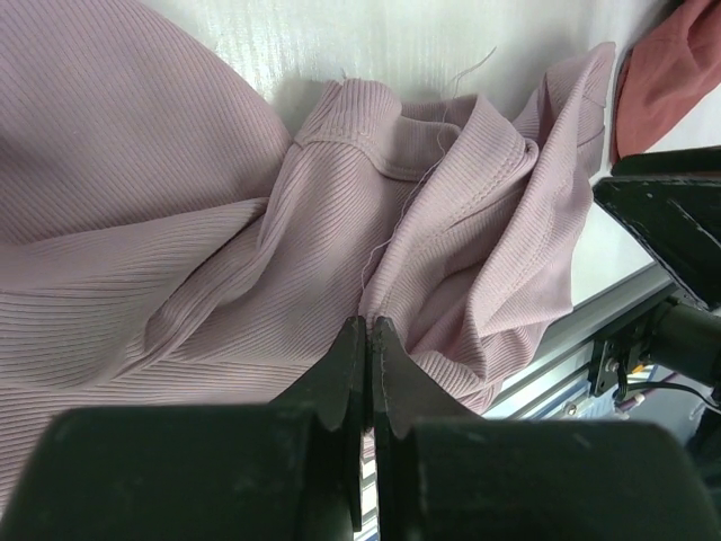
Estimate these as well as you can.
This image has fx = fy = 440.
Query: Quick one: depth of the counter near (x=372, y=45), in inches? Roughly is fine. Reply in plain English.
Result: 7 in from the camera.
Query: how far apart the counter near (x=372, y=45) and point (x=685, y=521)
Answer in inches. Roughly is fine. Reply in plain English.
Result: 7 in
Query: Which lies at a shorter distance from the camera: point (x=141, y=92) or point (x=685, y=521)? Reply in plain English.
Result: That would be point (x=685, y=521).
Query: Estimate, in the real 3D scene, the distance from point (x=174, y=78) to point (x=481, y=200). Answer in inches. Roughly is fine. Reply in plain English.
Result: 4 in
Query: Which is the more distant of point (x=530, y=116) and point (x=481, y=200)? Reply in plain English.
Result: It's point (x=530, y=116).
Query: Tell me if point (x=418, y=21) is nearer to the camera than 5 in. Return a boolean.
Result: False
Query: Judge whether point (x=174, y=78) lies more than 10 in away from the camera. Return a boolean.
Result: False
Query: At what distance from the camera does point (x=548, y=147) appear, in inches? Roughly is fine. Reply in plain English.
Result: Around 7 in.
